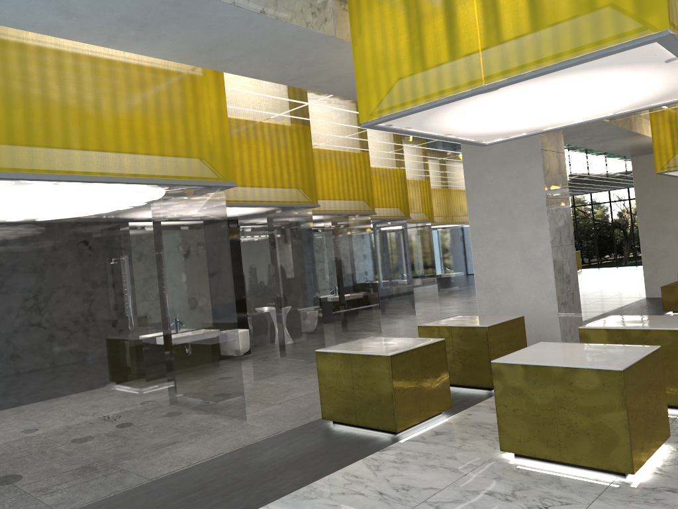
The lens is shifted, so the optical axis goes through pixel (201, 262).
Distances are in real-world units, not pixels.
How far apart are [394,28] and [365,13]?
488mm

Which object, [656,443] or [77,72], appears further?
[77,72]

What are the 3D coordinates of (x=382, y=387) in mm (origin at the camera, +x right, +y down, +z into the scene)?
(2481, 1709, 7781)

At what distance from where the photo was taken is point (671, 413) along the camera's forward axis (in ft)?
25.3

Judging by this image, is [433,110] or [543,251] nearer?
[433,110]

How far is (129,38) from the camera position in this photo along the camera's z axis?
22.2 ft

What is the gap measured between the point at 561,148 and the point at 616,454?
8708 millimetres

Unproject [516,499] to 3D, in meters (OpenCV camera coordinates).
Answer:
(3.08, 2.31, 5.54)

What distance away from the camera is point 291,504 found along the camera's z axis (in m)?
5.89

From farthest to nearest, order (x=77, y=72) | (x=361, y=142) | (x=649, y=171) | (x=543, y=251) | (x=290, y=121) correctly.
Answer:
1. (x=649, y=171)
2. (x=361, y=142)
3. (x=290, y=121)
4. (x=543, y=251)
5. (x=77, y=72)

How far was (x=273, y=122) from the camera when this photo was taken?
1332cm

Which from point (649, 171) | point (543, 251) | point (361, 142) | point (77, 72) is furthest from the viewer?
point (649, 171)

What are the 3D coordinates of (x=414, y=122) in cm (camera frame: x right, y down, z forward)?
(272, -179, 719)

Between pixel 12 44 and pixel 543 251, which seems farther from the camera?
pixel 543 251

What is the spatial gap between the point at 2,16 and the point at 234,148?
278 inches

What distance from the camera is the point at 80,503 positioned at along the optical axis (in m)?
6.45

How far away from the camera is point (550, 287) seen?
11.6 meters

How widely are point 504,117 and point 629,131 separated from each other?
39.5 ft

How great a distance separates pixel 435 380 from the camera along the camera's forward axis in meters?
8.36

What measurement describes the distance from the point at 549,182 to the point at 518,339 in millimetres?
3641

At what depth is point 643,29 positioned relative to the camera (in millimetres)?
4876

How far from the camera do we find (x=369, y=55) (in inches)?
273

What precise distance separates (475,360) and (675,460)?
3674mm
